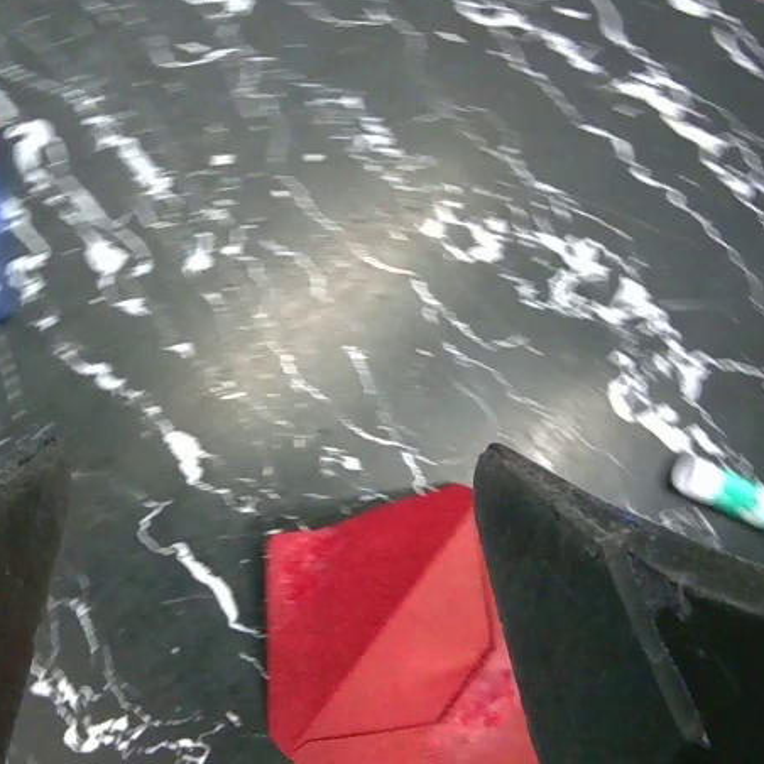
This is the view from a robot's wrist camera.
- How far are the pincers' tips from the green-and-white glue stick, in cm?
= 32.3
- How much reach is still needed along the approach axis to get level with the red envelope, in cm?
= 3.4
- The red envelope — left of the gripper or not? Return a boolean.
= False
